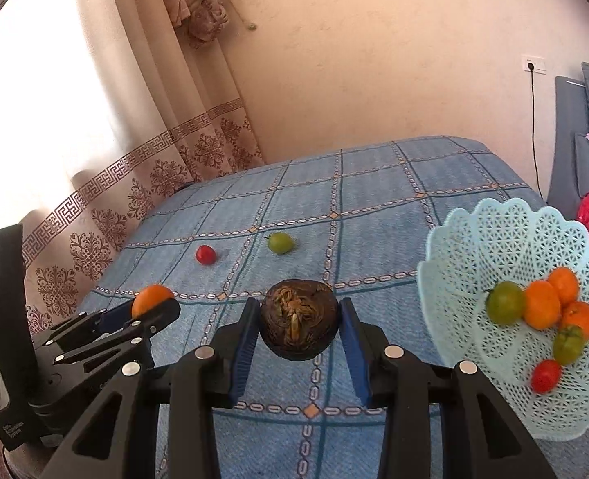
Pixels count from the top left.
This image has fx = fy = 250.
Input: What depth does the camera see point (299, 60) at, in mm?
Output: 923 millimetres.
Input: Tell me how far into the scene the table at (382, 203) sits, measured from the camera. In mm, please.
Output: 334 millimetres.
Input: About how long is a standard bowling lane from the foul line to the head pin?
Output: It is about 60 feet, or roughly 18 metres, long.
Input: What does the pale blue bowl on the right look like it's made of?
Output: It looks like it's made of plastic with a pattern of small holes.
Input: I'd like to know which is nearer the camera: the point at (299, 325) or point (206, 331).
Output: The point at (299, 325).
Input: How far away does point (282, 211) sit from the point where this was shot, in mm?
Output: 399 millimetres.
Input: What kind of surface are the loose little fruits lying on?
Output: A blue patterned cloth
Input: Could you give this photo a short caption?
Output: Robot gripper holding a dark round object
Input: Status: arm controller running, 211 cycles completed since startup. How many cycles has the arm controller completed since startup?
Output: 211 cycles
